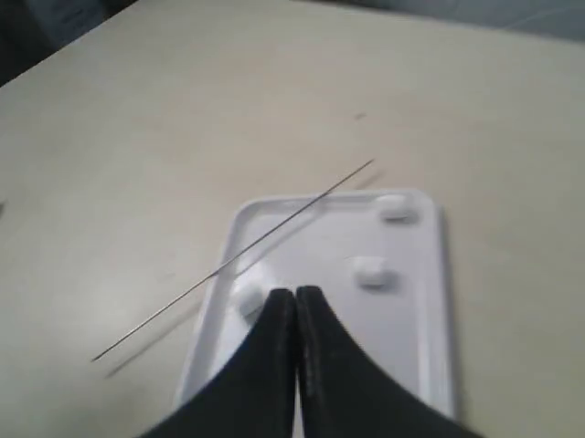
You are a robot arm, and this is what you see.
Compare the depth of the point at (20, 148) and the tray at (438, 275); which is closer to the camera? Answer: the tray at (438, 275)
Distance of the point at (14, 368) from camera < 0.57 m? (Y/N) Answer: Y
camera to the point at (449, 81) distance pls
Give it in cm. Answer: 58.0 cm
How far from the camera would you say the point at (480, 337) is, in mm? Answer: 348 mm
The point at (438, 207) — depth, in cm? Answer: 42.8 cm
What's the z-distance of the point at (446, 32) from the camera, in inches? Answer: 26.2 in
